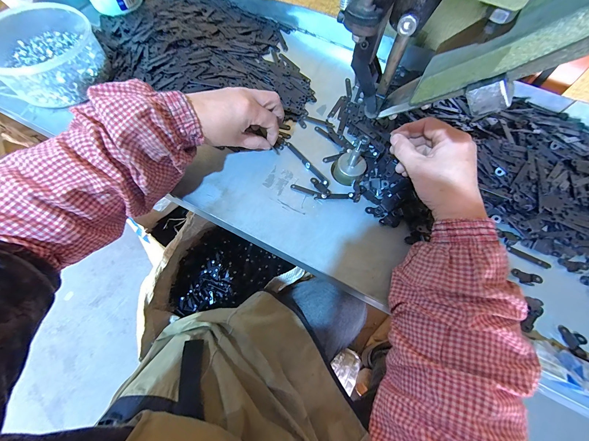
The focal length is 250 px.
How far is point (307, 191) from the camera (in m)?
0.346
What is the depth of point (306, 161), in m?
0.361
